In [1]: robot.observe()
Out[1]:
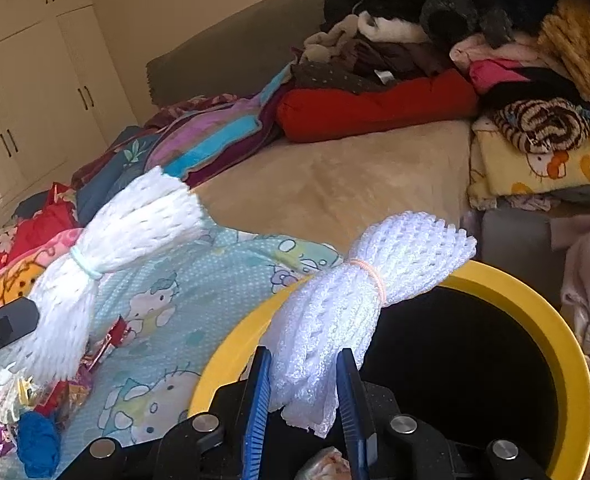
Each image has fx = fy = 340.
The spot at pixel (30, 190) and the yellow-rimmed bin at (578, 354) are 3.12 m apart.
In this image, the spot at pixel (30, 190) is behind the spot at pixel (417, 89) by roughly 1.44 m.
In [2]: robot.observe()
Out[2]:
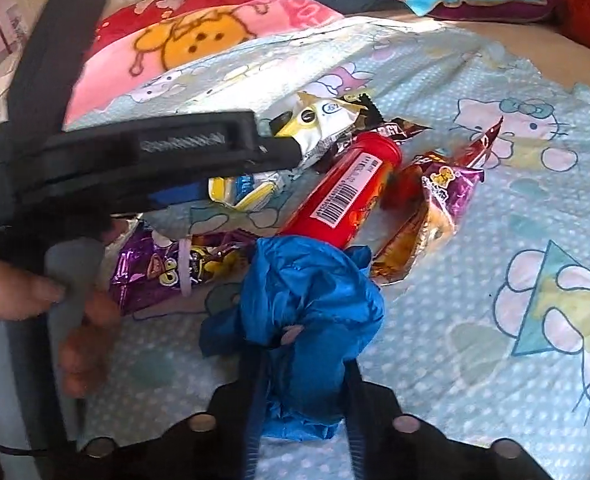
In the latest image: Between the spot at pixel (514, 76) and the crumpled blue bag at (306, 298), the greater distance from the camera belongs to the spot at pixel (514, 76).
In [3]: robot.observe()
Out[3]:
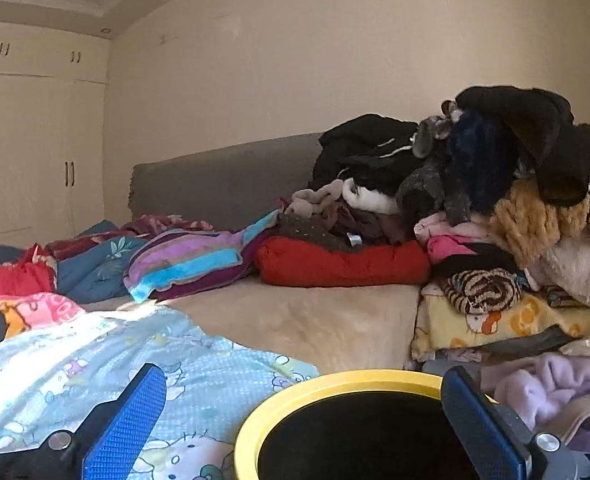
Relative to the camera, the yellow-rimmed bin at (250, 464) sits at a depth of 0.24 m.
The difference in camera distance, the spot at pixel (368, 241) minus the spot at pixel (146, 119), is -1.48 m.
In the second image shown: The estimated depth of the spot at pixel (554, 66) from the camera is 0.33 m.
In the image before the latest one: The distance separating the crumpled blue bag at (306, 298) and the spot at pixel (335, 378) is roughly 0.03 m.
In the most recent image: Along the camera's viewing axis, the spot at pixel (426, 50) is 1.56 m out.
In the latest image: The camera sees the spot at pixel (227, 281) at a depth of 1.02 m.
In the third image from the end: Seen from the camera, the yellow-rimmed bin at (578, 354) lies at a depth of 0.15 m.
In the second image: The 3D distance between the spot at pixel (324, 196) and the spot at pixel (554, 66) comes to 0.46 m.
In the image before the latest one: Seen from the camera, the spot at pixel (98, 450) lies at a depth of 0.06 m.
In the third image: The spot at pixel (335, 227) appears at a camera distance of 1.06 m.
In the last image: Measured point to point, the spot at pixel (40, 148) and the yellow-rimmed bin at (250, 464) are 3.16 m apart.
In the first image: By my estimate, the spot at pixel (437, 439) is 0.07 m from the camera.
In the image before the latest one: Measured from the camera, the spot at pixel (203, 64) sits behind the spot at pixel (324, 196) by 0.30 m.
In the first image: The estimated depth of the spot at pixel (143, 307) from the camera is 0.41 m.
